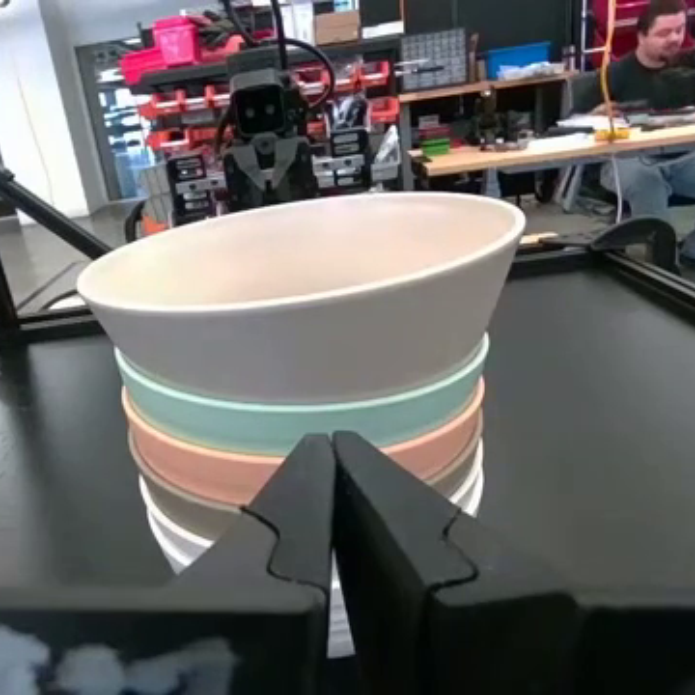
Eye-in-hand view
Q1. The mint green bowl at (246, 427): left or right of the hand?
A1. Left

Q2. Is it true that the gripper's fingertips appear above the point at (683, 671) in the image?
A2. Yes

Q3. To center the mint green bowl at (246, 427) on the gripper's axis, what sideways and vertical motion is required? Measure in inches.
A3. 0.7 in left / 1.6 in down

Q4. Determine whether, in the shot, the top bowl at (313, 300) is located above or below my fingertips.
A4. Above

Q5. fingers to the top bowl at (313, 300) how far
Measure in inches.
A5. 3.0 in

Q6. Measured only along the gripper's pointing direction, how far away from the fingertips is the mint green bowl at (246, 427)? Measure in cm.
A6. 8.7 cm

